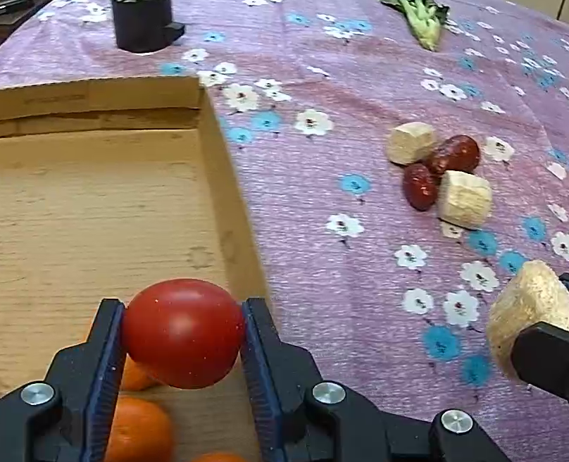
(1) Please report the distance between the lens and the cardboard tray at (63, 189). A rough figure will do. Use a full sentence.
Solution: From the viewpoint of this photo, the cardboard tray at (63, 189) is 231mm away.
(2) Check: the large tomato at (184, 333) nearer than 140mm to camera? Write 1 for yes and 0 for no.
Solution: 1
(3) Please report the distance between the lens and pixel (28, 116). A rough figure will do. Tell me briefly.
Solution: The camera depth at pixel (28, 116) is 245mm.
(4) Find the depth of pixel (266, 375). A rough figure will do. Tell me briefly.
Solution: The z-distance from the camera to pixel (266, 375) is 91mm.
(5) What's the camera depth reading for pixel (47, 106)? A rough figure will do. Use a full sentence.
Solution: Seen from the camera, pixel (47, 106) lies at a depth of 244mm.
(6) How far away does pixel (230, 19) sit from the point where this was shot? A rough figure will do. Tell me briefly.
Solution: The depth of pixel (230, 19) is 416mm.
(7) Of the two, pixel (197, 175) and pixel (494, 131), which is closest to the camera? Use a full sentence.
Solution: Comparing pixel (197, 175) with pixel (494, 131), the nearer to the camera is pixel (197, 175).
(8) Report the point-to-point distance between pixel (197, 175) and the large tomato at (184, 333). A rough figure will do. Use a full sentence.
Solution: Measured point to point, pixel (197, 175) and the large tomato at (184, 333) are 174mm apart.
